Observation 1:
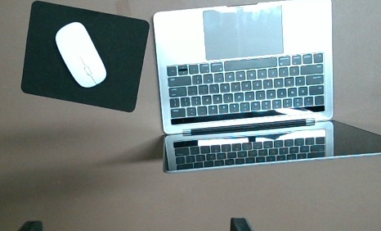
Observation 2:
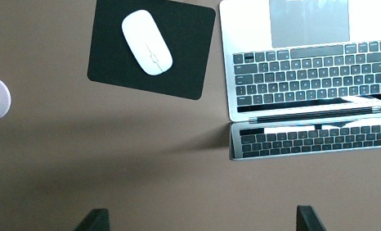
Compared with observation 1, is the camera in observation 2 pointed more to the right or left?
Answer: Left
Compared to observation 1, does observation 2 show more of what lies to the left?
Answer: Yes
